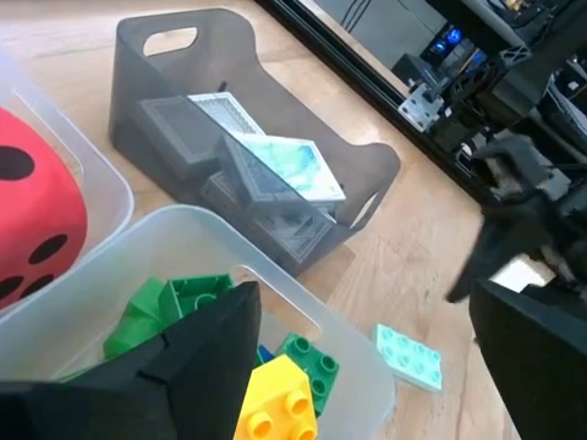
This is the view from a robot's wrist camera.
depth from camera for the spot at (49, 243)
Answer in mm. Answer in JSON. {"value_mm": 167}
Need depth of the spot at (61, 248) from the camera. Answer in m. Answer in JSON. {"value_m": 0.176}
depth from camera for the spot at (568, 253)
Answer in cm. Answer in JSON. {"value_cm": 24.3}
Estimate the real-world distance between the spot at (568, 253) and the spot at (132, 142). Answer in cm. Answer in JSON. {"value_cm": 29.8}
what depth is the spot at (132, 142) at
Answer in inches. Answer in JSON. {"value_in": 10.9}
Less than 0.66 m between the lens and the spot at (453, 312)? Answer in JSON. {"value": true}
